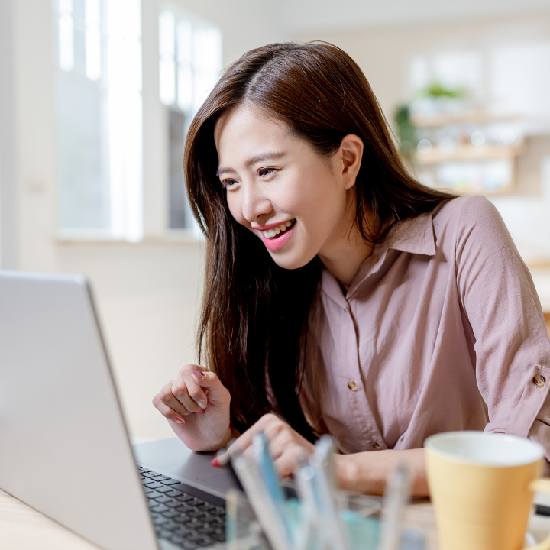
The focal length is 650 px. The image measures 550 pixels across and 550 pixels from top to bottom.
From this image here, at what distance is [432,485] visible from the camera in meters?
0.47

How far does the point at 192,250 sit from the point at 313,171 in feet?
10.8

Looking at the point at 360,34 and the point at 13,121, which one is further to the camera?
the point at 360,34

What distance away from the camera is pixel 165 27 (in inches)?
161

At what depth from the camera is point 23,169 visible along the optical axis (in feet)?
9.23

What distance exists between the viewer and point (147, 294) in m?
3.73

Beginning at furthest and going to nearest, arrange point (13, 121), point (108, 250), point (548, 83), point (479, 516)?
point (548, 83) → point (108, 250) → point (13, 121) → point (479, 516)

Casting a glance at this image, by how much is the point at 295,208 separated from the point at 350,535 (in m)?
0.68

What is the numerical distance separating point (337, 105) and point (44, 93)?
7.35 ft

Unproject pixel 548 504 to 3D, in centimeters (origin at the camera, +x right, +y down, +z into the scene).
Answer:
(30, 25, 70)

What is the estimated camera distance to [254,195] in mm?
1040

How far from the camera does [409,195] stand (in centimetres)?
116

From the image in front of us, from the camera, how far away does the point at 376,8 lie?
17.0ft

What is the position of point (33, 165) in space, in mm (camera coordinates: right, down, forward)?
(-1066, -483, 2869)

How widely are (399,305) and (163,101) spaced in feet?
10.7

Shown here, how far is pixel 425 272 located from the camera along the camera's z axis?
1114 mm

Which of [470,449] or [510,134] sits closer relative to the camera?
[470,449]

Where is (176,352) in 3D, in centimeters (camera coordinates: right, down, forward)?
(-61, 48, 400)

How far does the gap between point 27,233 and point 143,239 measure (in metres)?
0.81

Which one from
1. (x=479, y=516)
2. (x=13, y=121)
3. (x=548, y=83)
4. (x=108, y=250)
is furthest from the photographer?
(x=548, y=83)

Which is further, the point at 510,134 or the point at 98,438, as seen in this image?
the point at 510,134

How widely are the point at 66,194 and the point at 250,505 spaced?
3145 millimetres

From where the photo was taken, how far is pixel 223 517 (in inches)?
24.5
